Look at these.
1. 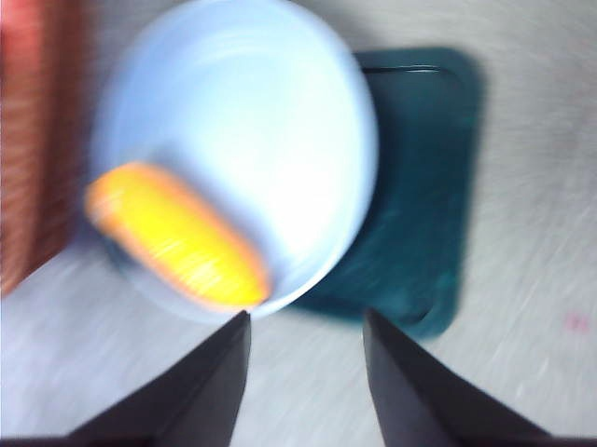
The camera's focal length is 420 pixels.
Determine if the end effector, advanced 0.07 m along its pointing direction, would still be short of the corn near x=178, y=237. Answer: Yes
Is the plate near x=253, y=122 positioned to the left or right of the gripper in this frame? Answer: Left
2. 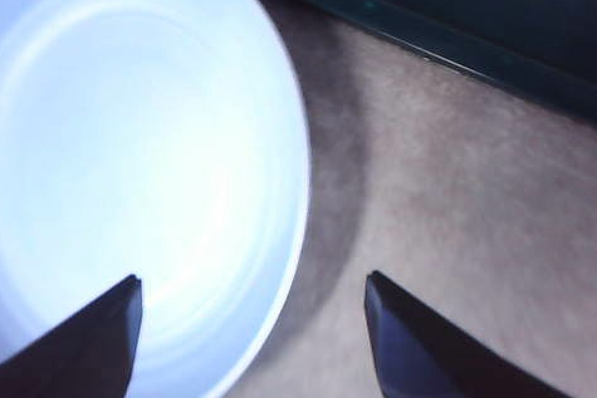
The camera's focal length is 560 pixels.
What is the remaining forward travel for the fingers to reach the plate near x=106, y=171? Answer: Approx. 0.124 m
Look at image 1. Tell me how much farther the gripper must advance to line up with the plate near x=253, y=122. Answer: Approx. 0.178 m
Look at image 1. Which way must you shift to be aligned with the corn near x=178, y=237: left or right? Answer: Left
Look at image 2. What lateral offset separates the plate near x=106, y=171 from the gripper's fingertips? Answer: 0.065 m to the left
